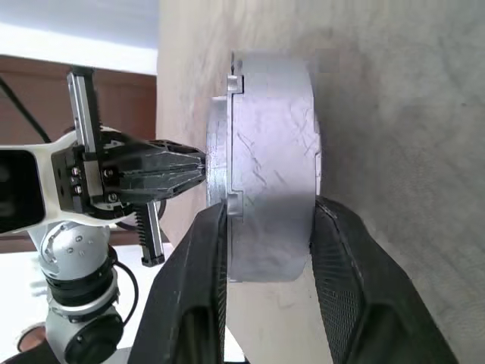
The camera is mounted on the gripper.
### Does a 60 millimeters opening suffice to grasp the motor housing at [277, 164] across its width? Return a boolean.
True

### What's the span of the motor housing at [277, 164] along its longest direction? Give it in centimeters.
Roughly 8 centimeters

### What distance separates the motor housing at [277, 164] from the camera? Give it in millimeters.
Roughly 85 millimeters

